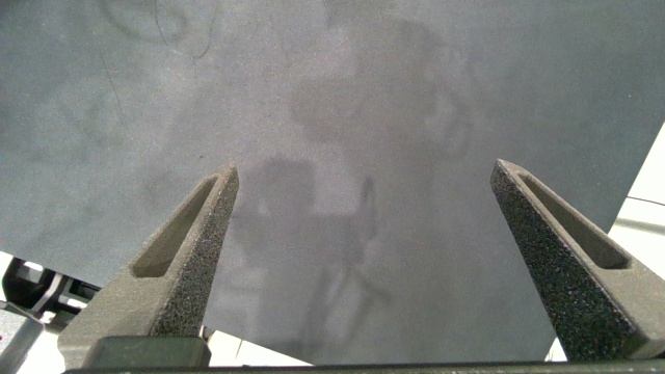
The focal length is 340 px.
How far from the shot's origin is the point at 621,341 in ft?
0.225

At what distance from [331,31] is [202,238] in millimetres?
256

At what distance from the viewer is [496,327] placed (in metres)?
0.351

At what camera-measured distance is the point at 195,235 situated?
0.291 feet

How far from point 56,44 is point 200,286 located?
291 millimetres

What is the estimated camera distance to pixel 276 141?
29.8cm

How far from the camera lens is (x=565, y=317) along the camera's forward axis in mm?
86

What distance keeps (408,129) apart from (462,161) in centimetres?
6.3

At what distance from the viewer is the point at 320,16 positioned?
0.959 feet

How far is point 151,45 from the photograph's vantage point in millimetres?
275

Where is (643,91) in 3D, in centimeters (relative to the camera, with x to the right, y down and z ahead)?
(31.7, -9.9, 34.7)

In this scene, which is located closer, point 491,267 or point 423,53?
point 423,53

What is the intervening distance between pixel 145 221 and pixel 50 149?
93mm

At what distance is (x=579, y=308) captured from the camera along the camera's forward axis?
0.081 meters

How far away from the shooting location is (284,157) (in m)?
0.301

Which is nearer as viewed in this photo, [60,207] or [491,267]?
[60,207]

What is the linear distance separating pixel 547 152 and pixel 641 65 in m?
0.134

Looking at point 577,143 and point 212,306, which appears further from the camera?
point 577,143

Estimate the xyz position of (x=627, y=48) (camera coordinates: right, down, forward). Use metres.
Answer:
(0.293, -0.141, 0.339)

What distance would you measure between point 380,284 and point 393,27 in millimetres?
239

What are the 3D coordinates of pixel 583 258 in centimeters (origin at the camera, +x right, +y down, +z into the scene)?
(5.9, 1.7, 8.0)
